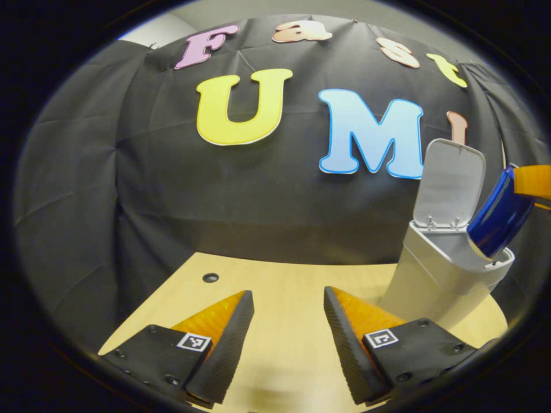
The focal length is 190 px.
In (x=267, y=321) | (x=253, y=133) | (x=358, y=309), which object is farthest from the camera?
(x=253, y=133)

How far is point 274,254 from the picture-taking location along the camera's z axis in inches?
25.36

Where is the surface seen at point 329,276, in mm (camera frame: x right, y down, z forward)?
(186, 278, 583)

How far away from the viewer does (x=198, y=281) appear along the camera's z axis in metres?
0.544

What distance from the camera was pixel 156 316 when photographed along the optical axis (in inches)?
13.47

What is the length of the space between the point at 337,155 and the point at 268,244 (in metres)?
0.407

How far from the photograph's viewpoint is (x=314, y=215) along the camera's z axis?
573 mm

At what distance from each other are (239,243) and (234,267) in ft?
0.356

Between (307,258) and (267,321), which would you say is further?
(307,258)

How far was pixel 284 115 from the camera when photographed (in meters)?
0.495

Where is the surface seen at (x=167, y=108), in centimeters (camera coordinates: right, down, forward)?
(-42.8, -43.0, 52.6)

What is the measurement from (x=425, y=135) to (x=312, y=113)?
15.86 inches

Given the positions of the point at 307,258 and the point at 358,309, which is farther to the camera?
the point at 307,258

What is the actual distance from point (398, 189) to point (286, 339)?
608 millimetres

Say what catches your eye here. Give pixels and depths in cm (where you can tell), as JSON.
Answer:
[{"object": "bench", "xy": [285, 286], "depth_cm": 53.9}, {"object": "can", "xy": [496, 213]}]

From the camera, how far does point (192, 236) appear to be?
0.667 meters

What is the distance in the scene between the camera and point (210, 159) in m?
0.562

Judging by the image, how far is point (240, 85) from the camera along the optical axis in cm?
48.0
